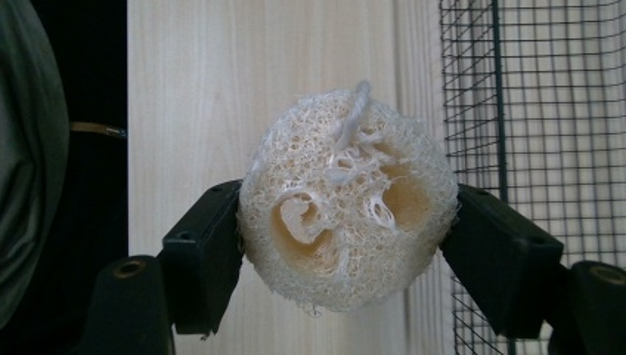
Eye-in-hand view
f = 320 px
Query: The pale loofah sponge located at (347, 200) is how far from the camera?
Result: Roughly 7.1 centimeters.
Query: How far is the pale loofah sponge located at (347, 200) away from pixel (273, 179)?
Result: Roughly 1.7 centimeters.
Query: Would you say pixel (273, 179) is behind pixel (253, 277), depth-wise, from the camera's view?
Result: Nope.
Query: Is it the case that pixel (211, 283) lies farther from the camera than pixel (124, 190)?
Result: Nope.
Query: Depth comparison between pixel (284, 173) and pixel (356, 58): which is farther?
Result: Pixel (356, 58).
